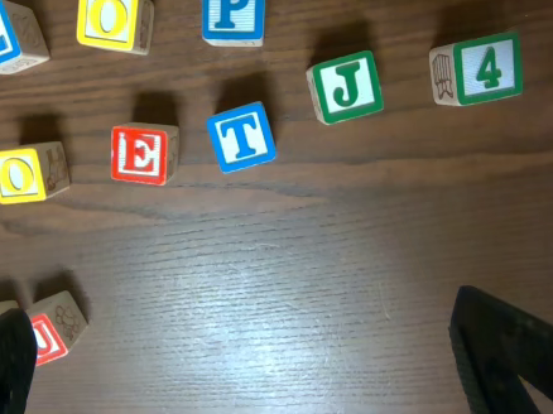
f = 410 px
(1) Is the closest approach of the TCP's axis to the yellow cube seen at (28, 168) within 5 centimetres?
1) Yes 2) No
Solution: 2) No
(2) Is the closest approach of the TCP's axis to the red-lettered cube seen at (143, 141) within 2.3 centimetres?
1) Yes 2) No
Solution: 2) No
(3) Relative to the hand, does the small wooden cube seen at (56, 317) fall on the left or right?
1) right 2) left
Solution: 2) left
(4) Please state the horizontal and vertical adjustment that aligns the gripper's axis with the yellow block seen at (110, 3).
1) right by 6.0 centimetres / up by 6.9 centimetres 2) left by 6.0 centimetres / down by 6.9 centimetres 3) left by 6.0 centimetres / up by 6.9 centimetres 4) right by 6.0 centimetres / down by 6.9 centimetres
Solution: 3) left by 6.0 centimetres / up by 6.9 centimetres
